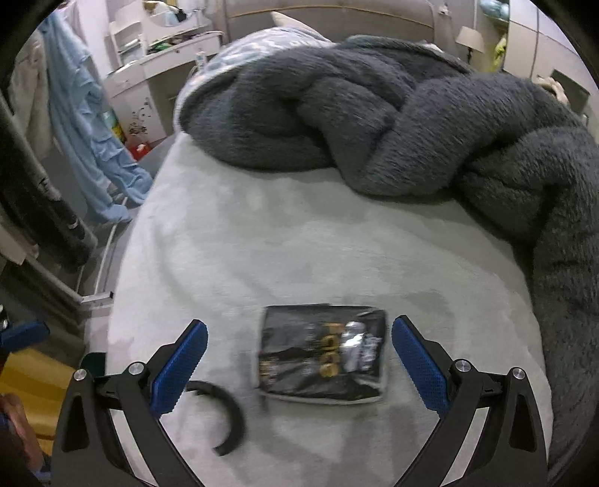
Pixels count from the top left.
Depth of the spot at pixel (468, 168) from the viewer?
approximately 159 millimeters
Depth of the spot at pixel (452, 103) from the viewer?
approximately 121 millimeters
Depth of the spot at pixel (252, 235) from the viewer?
approximately 191 millimeters
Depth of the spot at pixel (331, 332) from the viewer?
approximately 119 millimeters
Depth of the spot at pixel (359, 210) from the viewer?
approximately 201 millimeters
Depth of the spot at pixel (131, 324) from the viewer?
approximately 155 millimeters
